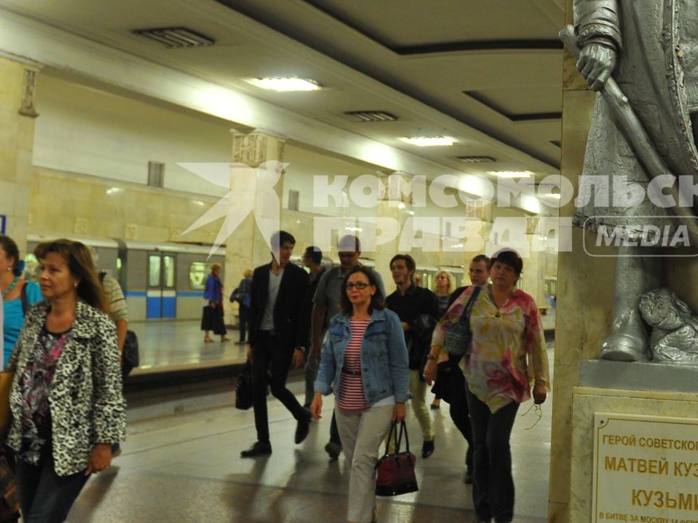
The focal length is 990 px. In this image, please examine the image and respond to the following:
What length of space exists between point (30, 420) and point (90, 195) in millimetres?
22596

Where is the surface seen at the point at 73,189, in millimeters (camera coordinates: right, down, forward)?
(-6666, -1799, 25267)

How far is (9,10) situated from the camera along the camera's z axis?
14.1 meters

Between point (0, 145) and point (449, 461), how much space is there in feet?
28.6

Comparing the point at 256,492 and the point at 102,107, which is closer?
the point at 256,492

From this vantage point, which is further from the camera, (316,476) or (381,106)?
(381,106)

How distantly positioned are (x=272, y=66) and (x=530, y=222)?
78.1 feet

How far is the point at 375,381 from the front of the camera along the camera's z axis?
537 cm

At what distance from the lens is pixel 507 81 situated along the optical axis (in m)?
17.7

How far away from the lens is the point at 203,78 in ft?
58.1

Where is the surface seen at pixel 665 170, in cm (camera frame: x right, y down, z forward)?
(133, -38, 401)

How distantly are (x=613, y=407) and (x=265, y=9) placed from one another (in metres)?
11.2

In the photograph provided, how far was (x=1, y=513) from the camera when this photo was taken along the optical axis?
4.60 m

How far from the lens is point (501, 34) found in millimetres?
14761

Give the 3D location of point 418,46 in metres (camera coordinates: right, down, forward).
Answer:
(1.14, -3.49, 15.87)

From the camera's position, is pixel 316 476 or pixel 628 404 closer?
pixel 628 404

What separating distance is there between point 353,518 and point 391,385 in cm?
71

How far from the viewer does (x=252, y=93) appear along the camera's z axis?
62.1 ft

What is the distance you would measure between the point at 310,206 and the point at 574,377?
28.9 m

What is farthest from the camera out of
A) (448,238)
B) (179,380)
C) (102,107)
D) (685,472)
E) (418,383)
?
(448,238)

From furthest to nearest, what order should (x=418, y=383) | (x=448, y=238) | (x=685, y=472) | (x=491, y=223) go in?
(x=448, y=238)
(x=491, y=223)
(x=418, y=383)
(x=685, y=472)

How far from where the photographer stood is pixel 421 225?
3619cm

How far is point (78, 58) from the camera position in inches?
605
